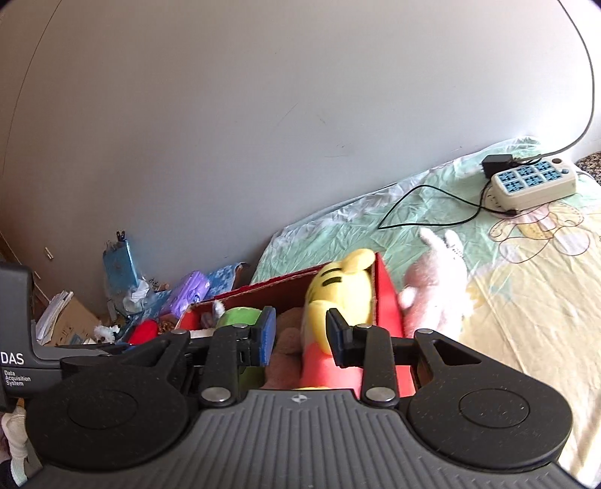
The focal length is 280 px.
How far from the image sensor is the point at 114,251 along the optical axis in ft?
3.053

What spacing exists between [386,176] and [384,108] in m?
0.165

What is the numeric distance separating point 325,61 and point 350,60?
0.055 metres

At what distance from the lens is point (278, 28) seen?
48.3cm

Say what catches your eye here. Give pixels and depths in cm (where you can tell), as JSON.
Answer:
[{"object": "pink-and-white rabbit plush", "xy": [432, 290], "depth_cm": 28.4}, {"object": "tiger", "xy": [338, 290], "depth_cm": 21.8}, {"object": "white power strip", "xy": [533, 182], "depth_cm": 33.3}, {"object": "box", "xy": [387, 301]}]

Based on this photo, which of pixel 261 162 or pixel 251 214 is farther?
pixel 251 214

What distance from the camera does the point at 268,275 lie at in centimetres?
61.7

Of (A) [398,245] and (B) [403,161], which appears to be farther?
(B) [403,161]

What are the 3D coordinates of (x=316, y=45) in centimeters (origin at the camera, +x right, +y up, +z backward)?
(3.6, 43.0, -49.7)

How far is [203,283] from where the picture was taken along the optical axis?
72.3cm

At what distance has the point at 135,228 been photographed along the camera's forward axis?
0.900 metres

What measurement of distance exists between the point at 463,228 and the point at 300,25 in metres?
0.526

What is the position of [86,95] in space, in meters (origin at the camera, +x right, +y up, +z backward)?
(-0.701, 0.488, -0.621)

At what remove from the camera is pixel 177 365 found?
0.070 meters

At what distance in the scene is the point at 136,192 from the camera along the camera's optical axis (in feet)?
2.650

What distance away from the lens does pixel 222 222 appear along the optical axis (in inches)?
32.06

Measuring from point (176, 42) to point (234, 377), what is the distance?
0.766 meters
